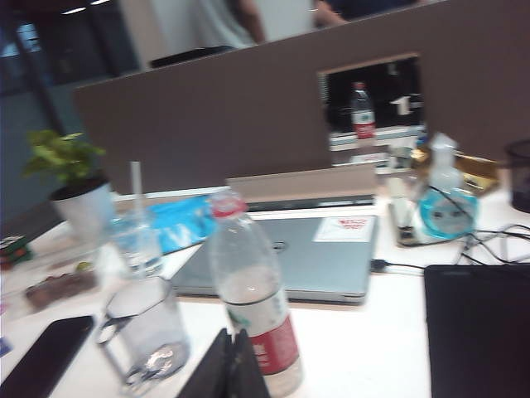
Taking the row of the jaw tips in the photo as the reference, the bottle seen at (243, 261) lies above it.
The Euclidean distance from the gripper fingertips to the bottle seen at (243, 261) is 0.268m.
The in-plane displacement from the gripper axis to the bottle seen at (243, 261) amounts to 0.021m left and 0.160m down.
